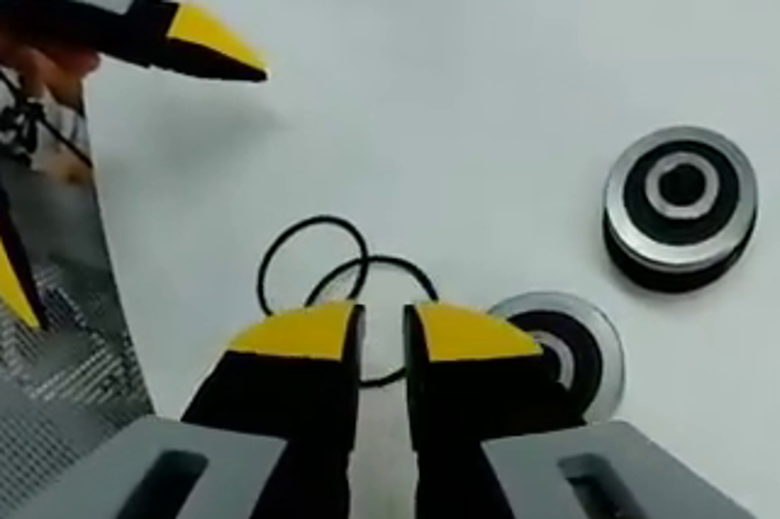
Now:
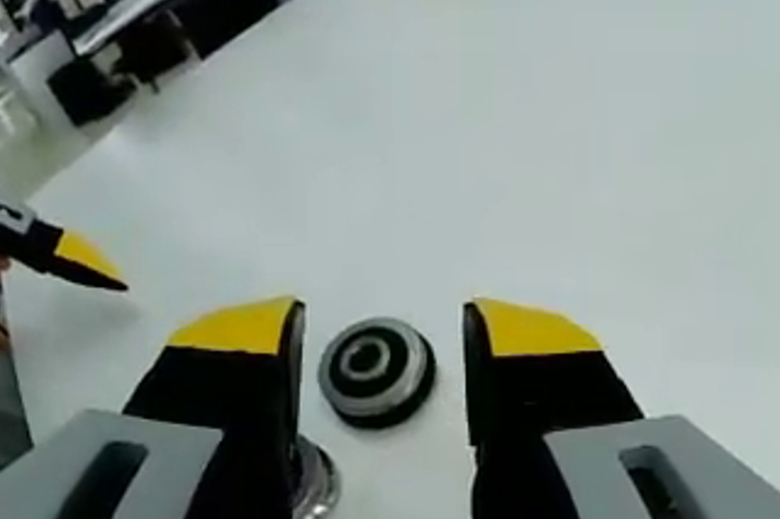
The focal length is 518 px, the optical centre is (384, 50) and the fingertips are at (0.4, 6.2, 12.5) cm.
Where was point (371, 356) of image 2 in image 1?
[689, 180]
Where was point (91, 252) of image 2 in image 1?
[216, 30]
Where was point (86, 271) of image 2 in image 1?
[208, 57]
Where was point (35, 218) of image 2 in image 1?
out of view
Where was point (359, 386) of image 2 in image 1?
[665, 219]
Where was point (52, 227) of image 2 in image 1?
[163, 2]
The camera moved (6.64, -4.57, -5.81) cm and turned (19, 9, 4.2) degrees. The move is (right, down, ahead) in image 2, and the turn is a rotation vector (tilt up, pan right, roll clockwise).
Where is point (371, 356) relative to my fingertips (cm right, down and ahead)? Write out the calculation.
Match in image 1: (689, 180)
Lens distortion: too large to triangulate
Depth by eye ≈ 16.0 cm
Right of the camera ≈ -0.5 cm
Down from the camera ≈ 10.8 cm
Offset = (right, down, depth) - fingertips = (-0.5, 10.8, 16.0) - (0.4, 6.2, 12.5) = (-0.9, 4.6, 3.5) cm
Between the fingers? no
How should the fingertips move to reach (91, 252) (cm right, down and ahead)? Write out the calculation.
Match in image 1: (216, 30)
Lens distortion: too large to triangulate
Depth by eye ≈ 24.7 cm
Right of the camera ≈ -16.9 cm
Down from the camera ≈ 11.6 cm
Offset = (right, down, depth) - fingertips = (-16.9, 11.6, 24.7) - (0.4, 6.2, 12.5) = (-17.3, 5.4, 12.2) cm
Between the fingers? no
